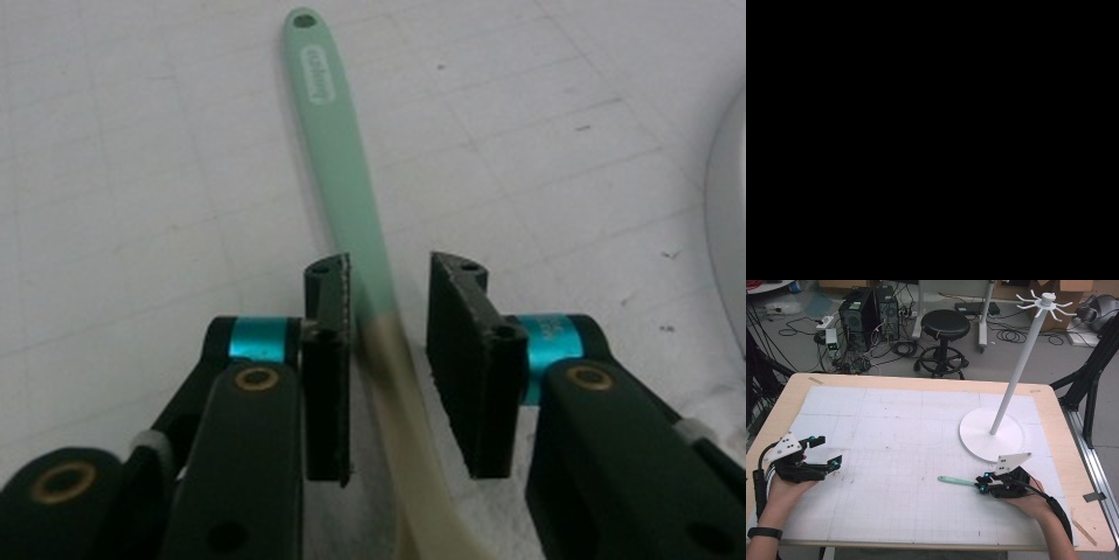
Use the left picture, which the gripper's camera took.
Identify whichever of the mint-green spatula near column 341, row 141 and the spot at column 390, row 383 lies farther from the camera.
Answer:
the mint-green spatula near column 341, row 141
Which is nearer to the camera, would you say: the spot at column 469, row 243 or the spot at column 660, row 507?
Answer:
the spot at column 660, row 507
Need depth of the spot at column 278, row 194 from the camera.
Answer:
12.7 cm
Check: the spot at column 526, row 388 nearer than 3 cm to camera? Write 1 for yes and 0 for no.
Answer:
0
how far away is the spot at column 294, row 122 from the camera in this shot
Answer:
13.9 cm
In this picture, how far from the camera is the spot at column 208, row 274?
Answer:
11.5 cm
